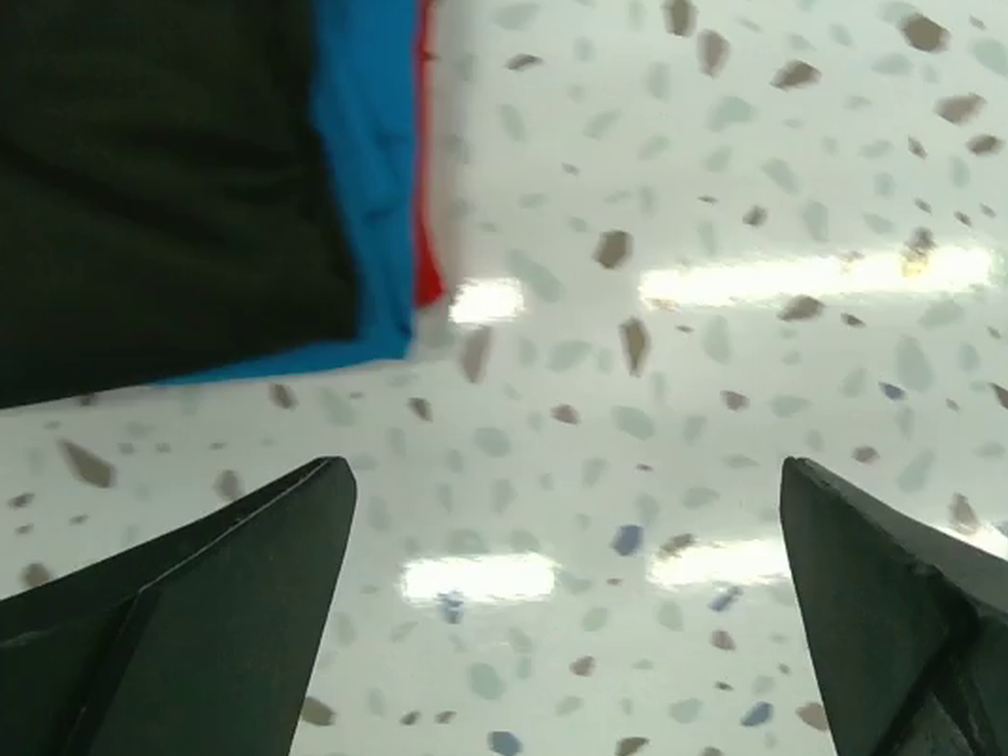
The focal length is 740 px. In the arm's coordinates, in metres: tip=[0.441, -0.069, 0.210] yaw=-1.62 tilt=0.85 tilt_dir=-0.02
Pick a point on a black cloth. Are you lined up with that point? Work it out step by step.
Black cloth: at (166, 242)
Where the gripper would land, going straight down: (595, 407)
Error right in the image ≈ -0.140 m
Error up in the image ≈ 0.062 m
Image right, in the arm's axes = (cos(yaw), sin(yaw)) = (cos(-1.62), sin(-1.62)) = (-0.049, -0.999)
Image up, in the arm's axes = (-sin(yaw), cos(yaw)) = (0.999, -0.049)
Move = error right × image right + error up × image up = -0.140 × (-0.049, -0.999) + 0.062 × (0.999, -0.049) = (0.069, 0.137) m
Target = tip + move = (0.441, -0.069) + (0.069, 0.137) = (0.510, 0.068) m
Length of the move = √(0.069² + 0.137²) = 0.153 m
Lined up (within 0.02 m)? 0.153 ≥ 0.02, so no
